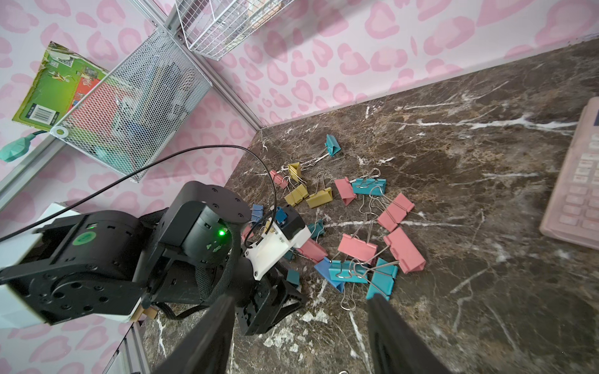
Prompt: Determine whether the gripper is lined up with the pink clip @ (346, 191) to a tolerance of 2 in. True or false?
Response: false

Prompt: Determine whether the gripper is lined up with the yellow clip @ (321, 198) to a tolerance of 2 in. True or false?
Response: false

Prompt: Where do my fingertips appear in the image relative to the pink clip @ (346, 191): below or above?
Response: below

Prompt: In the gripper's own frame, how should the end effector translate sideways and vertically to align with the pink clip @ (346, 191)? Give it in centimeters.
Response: right by 8.6, down by 8.7

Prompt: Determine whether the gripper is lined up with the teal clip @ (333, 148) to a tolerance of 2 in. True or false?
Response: false

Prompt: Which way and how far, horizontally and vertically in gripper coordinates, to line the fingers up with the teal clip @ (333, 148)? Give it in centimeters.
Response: right by 7.9, down by 4.9

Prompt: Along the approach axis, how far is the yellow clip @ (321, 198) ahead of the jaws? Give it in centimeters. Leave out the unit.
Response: 29.6

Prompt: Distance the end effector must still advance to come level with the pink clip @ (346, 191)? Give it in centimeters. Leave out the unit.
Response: 27.5

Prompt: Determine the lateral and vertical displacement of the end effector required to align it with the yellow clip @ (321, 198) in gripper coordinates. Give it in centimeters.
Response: right by 4.5, down by 11.2

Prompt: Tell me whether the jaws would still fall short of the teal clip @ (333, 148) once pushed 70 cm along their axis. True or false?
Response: false

